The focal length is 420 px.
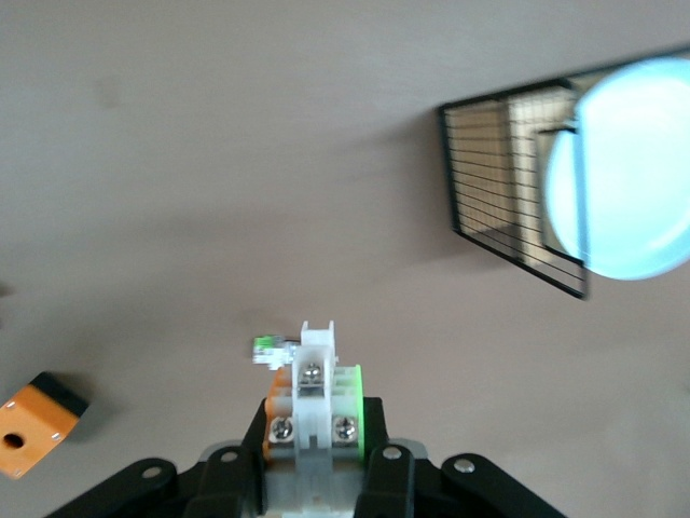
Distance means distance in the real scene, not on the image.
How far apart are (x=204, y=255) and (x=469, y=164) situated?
32.9 centimetres

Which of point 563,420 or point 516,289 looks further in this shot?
point 563,420

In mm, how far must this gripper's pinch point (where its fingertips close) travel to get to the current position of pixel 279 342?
377

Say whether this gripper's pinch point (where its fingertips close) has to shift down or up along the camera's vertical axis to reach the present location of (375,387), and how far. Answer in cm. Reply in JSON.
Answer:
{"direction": "down", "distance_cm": 11.3}

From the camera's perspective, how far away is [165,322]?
1.697 ft

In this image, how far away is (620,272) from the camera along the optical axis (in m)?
0.392

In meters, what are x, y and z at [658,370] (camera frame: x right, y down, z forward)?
(0.490, 0.169, 0.654)

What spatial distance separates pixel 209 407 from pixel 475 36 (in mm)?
569

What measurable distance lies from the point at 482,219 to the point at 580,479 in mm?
516

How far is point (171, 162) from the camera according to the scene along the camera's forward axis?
46.5cm

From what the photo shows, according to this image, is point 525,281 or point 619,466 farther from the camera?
point 619,466

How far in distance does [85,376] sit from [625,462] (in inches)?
33.24

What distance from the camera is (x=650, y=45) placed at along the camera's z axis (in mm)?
507

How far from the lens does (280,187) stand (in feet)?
1.611

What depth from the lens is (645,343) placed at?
2.085ft

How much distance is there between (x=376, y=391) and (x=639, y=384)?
42.8 cm

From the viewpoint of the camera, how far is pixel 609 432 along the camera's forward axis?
0.677 m

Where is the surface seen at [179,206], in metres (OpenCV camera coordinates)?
(-0.195, -0.066, 0.480)

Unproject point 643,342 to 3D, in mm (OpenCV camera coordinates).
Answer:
(451, 121, 634)

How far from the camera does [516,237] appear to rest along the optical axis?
40.1cm

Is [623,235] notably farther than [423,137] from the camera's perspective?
No

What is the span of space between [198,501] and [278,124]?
436 mm

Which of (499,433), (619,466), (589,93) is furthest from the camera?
(619,466)

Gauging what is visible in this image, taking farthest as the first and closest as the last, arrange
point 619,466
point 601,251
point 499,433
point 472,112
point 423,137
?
point 619,466
point 499,433
point 423,137
point 472,112
point 601,251

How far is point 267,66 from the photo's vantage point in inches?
17.78

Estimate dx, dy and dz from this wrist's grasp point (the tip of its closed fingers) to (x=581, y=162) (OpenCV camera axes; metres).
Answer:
(0.202, -0.145, 0.176)

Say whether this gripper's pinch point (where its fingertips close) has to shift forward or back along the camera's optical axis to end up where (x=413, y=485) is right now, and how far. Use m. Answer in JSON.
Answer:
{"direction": "back", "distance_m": 0.060}
